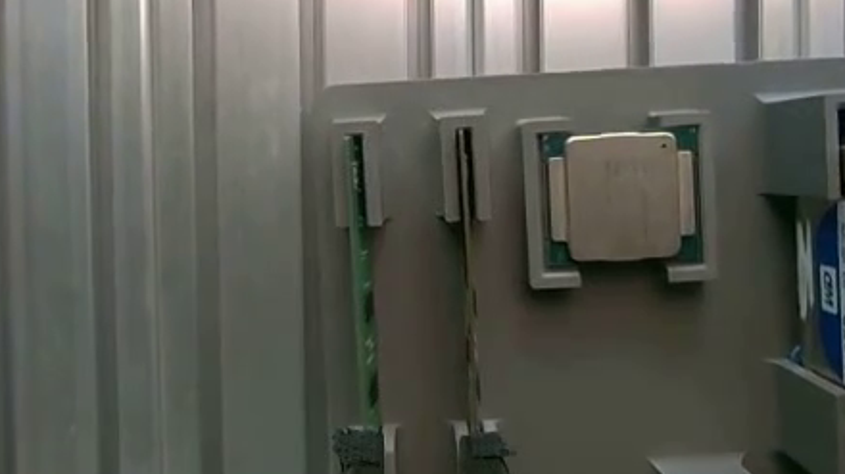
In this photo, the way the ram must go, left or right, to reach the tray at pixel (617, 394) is right.
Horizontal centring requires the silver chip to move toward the left.
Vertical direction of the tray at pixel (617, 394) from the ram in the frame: down
